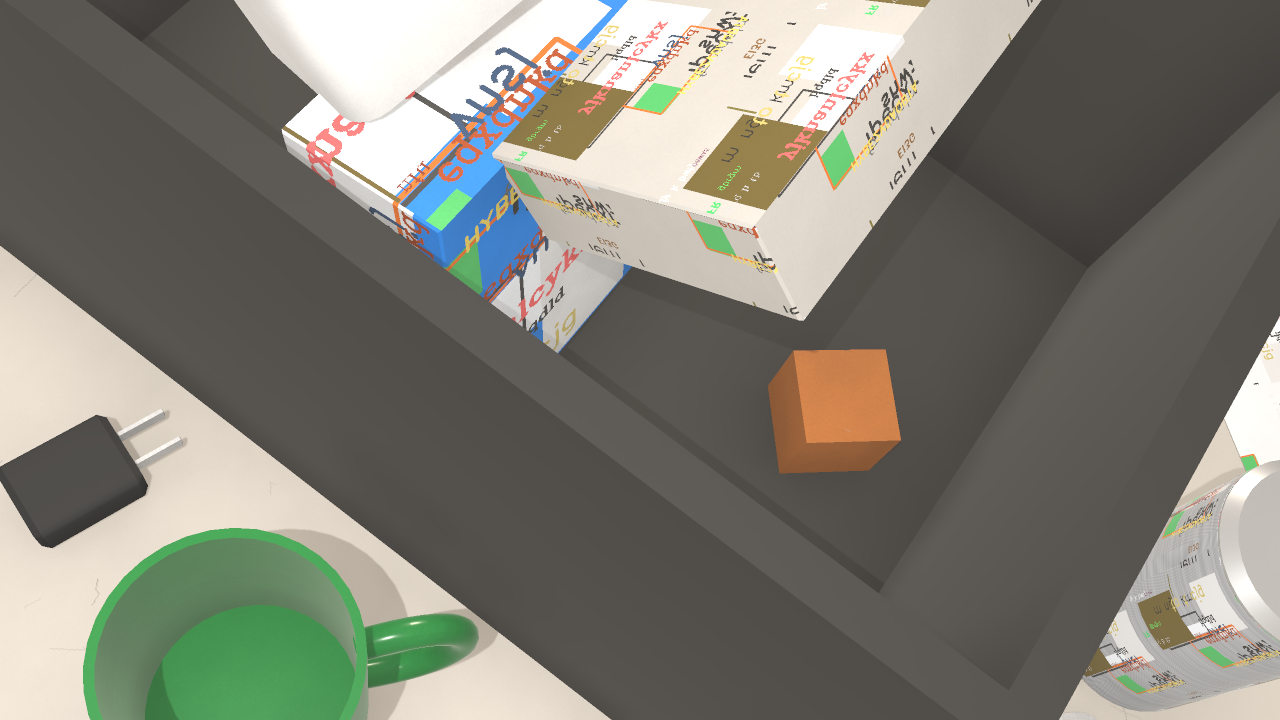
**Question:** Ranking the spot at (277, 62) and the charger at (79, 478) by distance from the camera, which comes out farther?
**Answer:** The spot at (277, 62) is the farther one.

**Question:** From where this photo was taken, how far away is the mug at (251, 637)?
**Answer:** 0.479 meters, roughly.

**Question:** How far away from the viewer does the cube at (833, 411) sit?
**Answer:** Maybe 0.513 meters.

